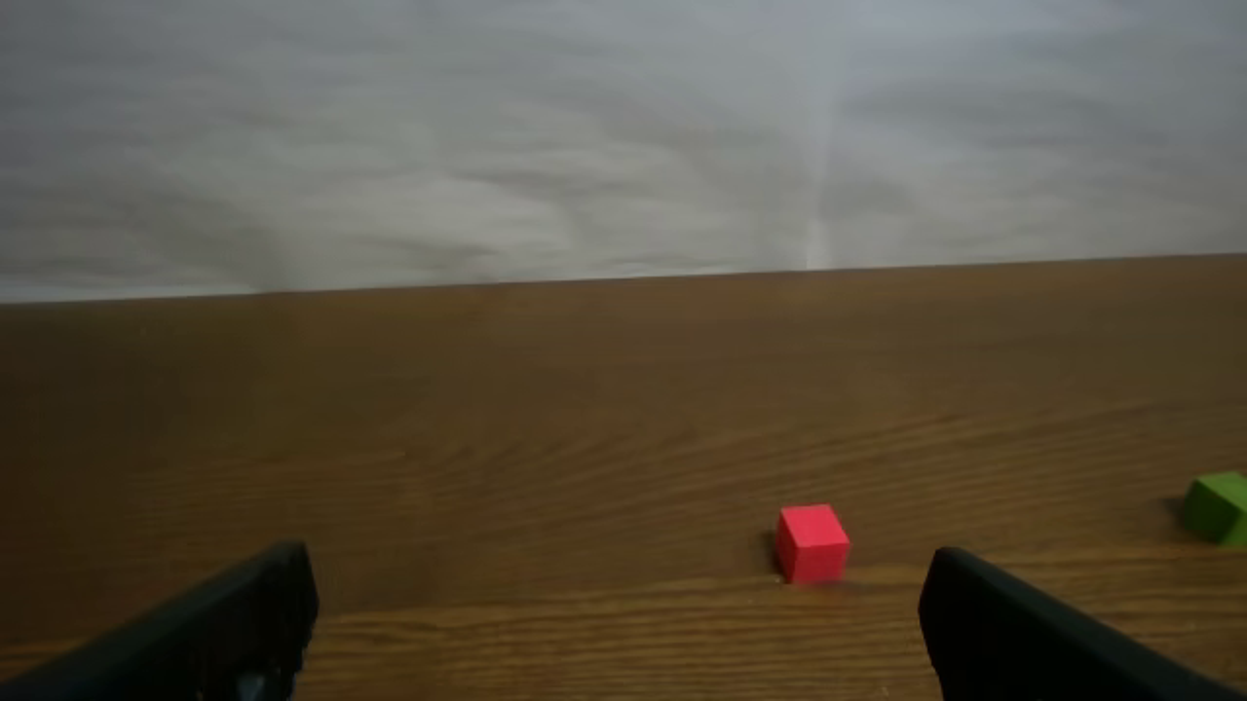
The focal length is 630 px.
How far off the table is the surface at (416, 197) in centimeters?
8.8 centimetres.
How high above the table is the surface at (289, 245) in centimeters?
4.6 centimetres.
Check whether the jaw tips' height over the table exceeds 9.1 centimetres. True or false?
True.
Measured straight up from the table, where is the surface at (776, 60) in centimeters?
20.1 centimetres.
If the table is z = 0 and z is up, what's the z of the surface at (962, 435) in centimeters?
0.0 centimetres.
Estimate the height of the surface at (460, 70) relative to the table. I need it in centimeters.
19.7 centimetres.
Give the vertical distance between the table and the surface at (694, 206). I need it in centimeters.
6.9 centimetres.
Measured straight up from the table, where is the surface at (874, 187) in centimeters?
8.4 centimetres.
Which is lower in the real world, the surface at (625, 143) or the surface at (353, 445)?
The surface at (353, 445).
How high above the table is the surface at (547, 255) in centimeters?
2.4 centimetres.
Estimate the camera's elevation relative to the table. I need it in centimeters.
25.0 centimetres.
